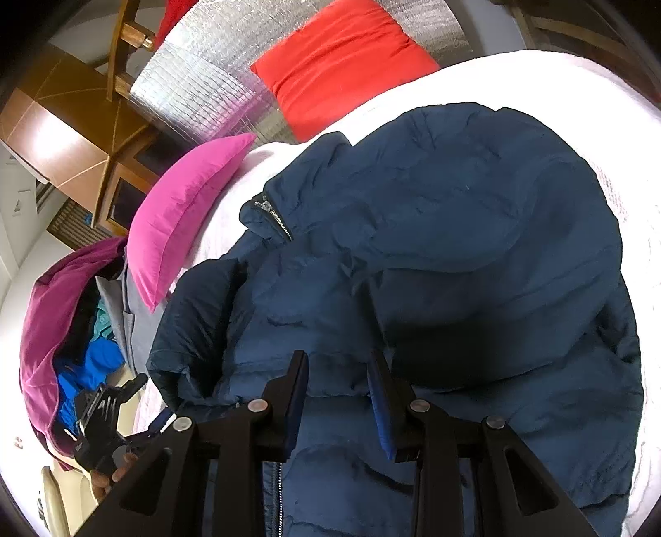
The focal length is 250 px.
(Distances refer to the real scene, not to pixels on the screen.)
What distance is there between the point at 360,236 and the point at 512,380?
137 mm

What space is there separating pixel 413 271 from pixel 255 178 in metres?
0.410

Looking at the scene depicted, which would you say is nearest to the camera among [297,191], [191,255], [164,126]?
[297,191]

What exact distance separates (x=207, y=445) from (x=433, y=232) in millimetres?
156

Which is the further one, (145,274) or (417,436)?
(145,274)

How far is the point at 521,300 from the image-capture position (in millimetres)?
99

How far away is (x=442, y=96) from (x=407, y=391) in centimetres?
37.7

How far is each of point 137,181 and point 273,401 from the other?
933 mm

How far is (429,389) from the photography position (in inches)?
4.43

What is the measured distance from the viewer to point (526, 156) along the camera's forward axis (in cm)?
10.0

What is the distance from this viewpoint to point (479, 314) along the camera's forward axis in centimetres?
11.0

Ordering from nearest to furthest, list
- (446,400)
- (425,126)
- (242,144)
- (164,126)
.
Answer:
(446,400) < (425,126) < (242,144) < (164,126)

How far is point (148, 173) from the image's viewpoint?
0.629m

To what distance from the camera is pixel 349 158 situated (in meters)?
0.237

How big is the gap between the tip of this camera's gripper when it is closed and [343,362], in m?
0.019

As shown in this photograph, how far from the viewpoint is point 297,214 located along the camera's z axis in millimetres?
267

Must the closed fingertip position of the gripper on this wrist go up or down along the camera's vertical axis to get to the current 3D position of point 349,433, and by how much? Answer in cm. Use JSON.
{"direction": "down", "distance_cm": 4.7}

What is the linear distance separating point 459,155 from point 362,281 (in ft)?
0.375

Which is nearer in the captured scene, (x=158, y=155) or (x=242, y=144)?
(x=242, y=144)

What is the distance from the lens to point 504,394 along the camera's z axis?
0.090 meters

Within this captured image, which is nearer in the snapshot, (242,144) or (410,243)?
(410,243)

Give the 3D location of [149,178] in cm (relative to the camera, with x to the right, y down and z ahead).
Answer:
(-63.2, -38.4, 63.1)

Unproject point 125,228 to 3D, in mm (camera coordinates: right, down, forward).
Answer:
(-882, -263, 778)

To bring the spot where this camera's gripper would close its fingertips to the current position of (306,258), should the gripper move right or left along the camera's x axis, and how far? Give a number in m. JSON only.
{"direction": "left", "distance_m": 0.024}

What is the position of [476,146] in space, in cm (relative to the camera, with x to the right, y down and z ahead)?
(9.7, -9.8, 13.3)

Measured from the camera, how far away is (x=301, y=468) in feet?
0.450

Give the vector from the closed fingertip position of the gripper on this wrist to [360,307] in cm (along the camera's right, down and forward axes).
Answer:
(1.5, -2.7, 2.6)
